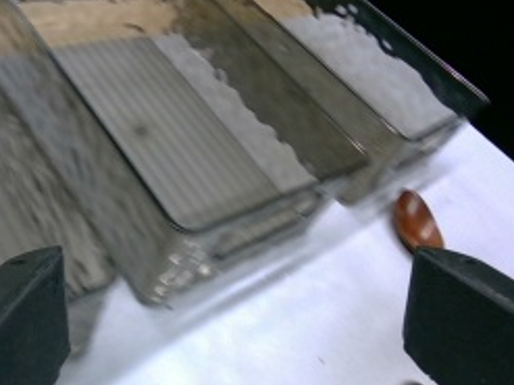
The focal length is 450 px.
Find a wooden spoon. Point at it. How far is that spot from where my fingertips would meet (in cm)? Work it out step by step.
Where the fingertips would meet: pixel (242, 265), depth ≈ 11.2 cm
Wooden spoon: pixel (415, 223), depth ≈ 35.7 cm
Ahead = object depth - fingertip depth = 35.7 - 11.2 = 24.5 cm
Right of the fingertips ≈ 16.1 cm
Down from the fingertips ≈ -1.8 cm
Straight-line distance = √(ahead² + right² + down²) = √(24.5² + 16.1² + (-1.8)²) = 29.4 cm
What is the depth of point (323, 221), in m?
0.35
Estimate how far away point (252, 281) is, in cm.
29.5
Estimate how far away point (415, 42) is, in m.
0.42
